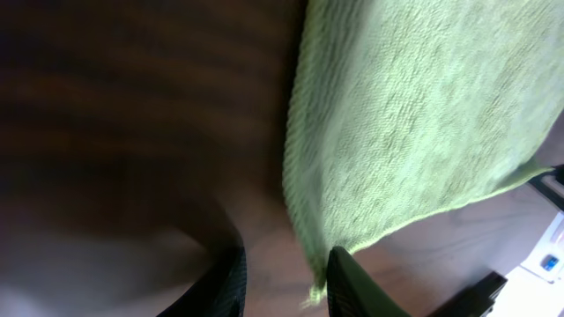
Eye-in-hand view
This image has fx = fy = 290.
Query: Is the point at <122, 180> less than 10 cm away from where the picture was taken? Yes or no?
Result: yes
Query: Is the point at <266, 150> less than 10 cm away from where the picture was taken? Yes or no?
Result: yes
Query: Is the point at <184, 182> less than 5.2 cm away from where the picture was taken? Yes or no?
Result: no
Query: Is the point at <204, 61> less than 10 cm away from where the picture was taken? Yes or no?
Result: yes
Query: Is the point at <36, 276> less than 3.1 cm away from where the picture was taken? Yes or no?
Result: no
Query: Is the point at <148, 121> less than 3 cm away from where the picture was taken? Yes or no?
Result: no
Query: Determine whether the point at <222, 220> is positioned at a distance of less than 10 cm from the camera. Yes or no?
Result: yes
